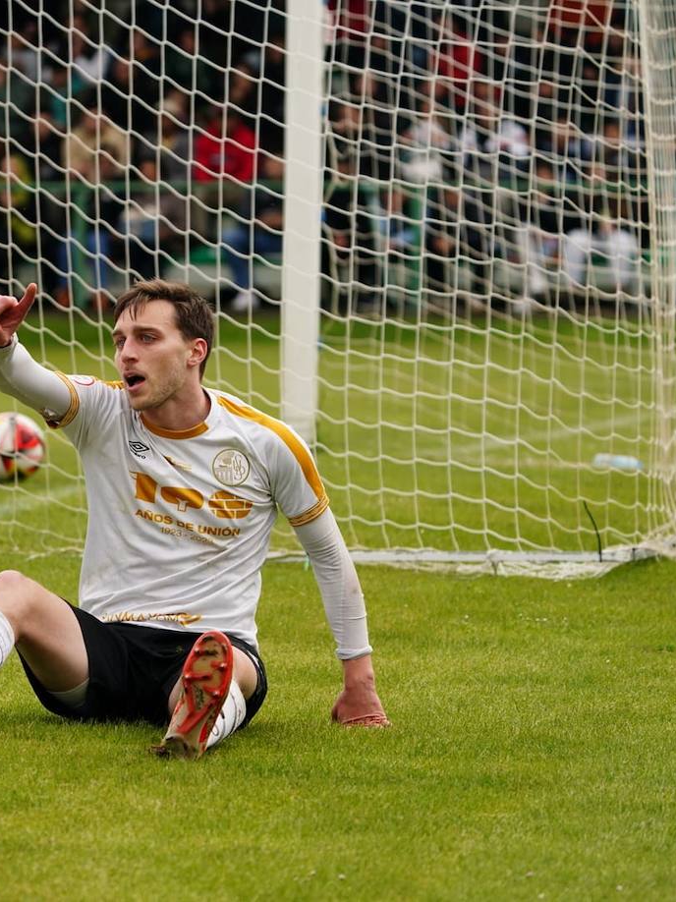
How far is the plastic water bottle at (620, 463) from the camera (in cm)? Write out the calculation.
Endpoints: (592, 460), (642, 465)
Actual span ≈ 27.8 cm
Span in pixels = √((642 − 592)² + (465 − 460)²) = 50 px
Focal length ≈ 3490 px
Distance = focal length × actual span ÷ span in pixels = 3490 × 27.8 ÷ 50 = 1940.4 cm
